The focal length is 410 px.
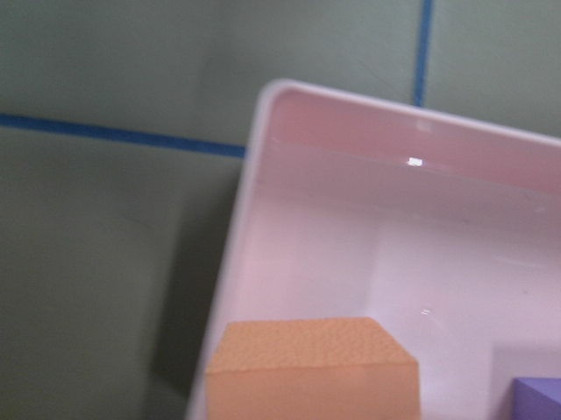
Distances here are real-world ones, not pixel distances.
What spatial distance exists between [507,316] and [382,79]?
0.222m

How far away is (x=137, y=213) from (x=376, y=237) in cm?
18.8

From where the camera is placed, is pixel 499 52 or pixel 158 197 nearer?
pixel 158 197

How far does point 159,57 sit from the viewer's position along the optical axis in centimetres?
31.8

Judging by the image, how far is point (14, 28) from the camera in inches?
12.12

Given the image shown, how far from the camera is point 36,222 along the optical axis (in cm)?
30.4

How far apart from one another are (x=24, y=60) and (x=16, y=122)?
0.156 ft

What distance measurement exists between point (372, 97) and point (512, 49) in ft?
0.437

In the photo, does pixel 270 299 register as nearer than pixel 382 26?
Yes

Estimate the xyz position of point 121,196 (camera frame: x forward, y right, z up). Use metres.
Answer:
(0.311, -0.121, 0.012)

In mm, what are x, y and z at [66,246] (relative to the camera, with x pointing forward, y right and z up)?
(305, -161, -25)

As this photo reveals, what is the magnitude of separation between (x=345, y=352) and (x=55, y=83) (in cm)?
29.5

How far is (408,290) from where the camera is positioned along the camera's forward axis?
1.077 feet

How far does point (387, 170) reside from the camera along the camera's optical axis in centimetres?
33.0

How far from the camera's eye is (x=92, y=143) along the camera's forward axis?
0.310m

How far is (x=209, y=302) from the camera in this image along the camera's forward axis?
0.313 meters

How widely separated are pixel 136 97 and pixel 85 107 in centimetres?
3.9

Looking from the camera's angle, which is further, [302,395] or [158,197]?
[158,197]

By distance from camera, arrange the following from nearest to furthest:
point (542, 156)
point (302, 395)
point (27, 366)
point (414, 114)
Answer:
1. point (302, 395)
2. point (414, 114)
3. point (542, 156)
4. point (27, 366)

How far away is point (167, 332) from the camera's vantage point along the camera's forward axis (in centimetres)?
30.9

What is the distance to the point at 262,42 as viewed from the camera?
0.327 m

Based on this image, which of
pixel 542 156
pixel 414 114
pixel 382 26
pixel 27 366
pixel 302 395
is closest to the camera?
pixel 302 395

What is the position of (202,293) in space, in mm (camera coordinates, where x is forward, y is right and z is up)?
(313, -60, -62)
